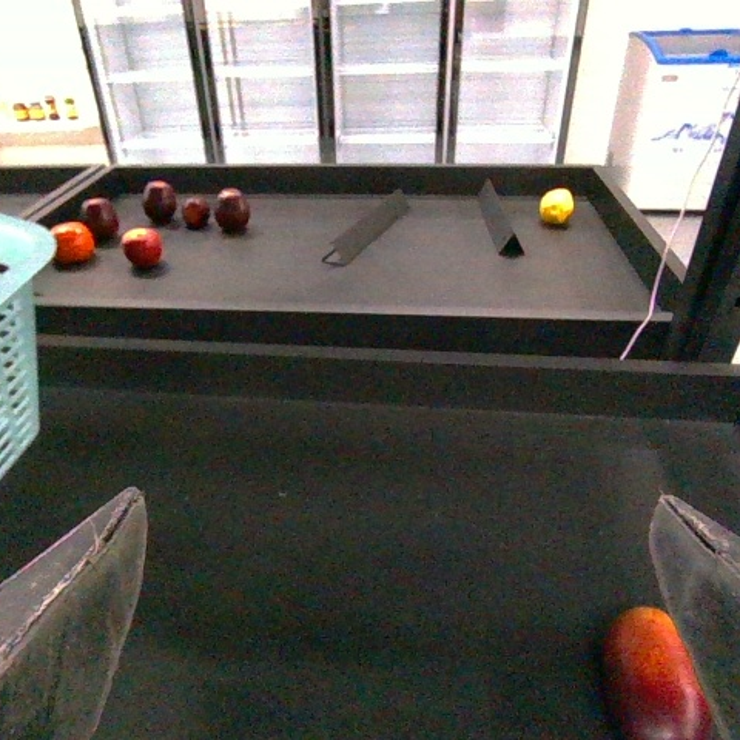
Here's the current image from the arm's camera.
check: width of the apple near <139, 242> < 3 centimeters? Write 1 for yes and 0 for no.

0

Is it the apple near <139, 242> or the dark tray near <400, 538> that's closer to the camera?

The dark tray.

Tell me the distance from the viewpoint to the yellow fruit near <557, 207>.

About 128.3 centimeters.

